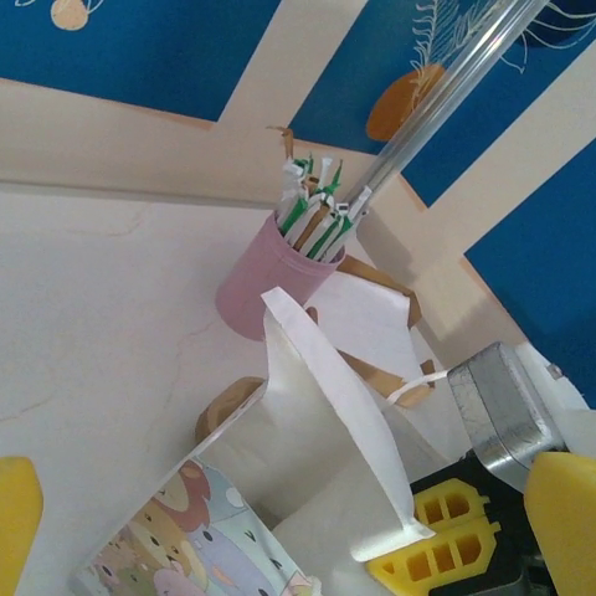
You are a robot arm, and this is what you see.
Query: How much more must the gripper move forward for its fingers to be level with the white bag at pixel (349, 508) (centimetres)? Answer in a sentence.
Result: Looking down the gripper's axis, the fingertips are behind the white bag at pixel (349, 508) by 8.5 cm.
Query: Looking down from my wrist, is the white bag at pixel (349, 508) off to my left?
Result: No.
